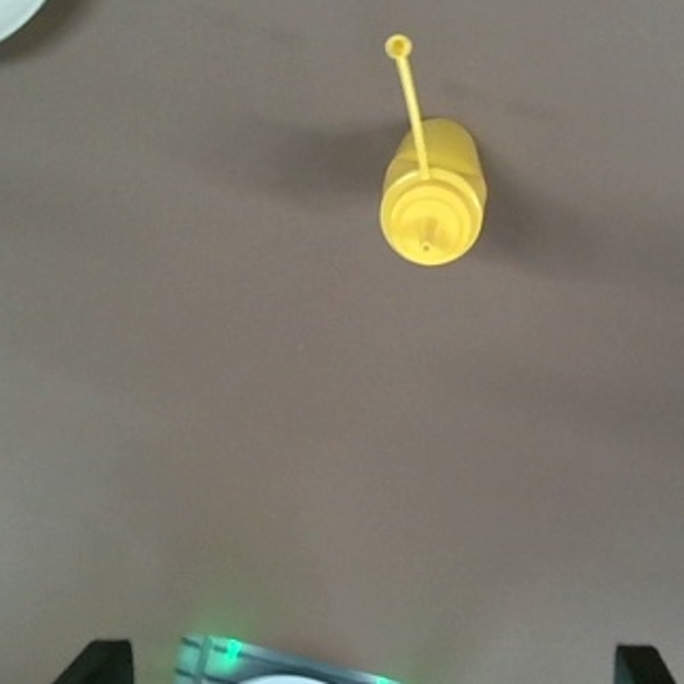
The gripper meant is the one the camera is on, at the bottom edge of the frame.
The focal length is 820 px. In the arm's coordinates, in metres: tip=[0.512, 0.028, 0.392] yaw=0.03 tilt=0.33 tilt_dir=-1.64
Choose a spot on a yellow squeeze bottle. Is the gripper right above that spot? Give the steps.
Yellow squeeze bottle: at (433, 212)
Going straight down, the gripper lands at: (432, 194)
Error right in the picture ~ 0.004 m
Error up in the picture ~ 0.028 m (measured in the arm's xy plane; from this camera angle, the point appears below the landing spot)
Picture right, in the arm's axes = (cos(yaw), sin(yaw)) = (cos(0.03), sin(0.03)) = (1.000, 0.030)
Picture up, in the arm's axes = (-sin(yaw), cos(yaw)) = (-0.030, 1.000)
Move = error right * picture right + error up * picture up = 0.004 * (1.000, 0.030) + 0.028 * (-0.030, 1.000) = (0.003, 0.028) m
Goal = tip + move = (0.512, 0.028) + (0.003, 0.028) = (0.515, 0.056) m
Distance to move = sqrt(0.003**2 + 0.028**2) = 0.028 m
Lined up (within 0.02 m)? 0.028 >= 0.02, so no
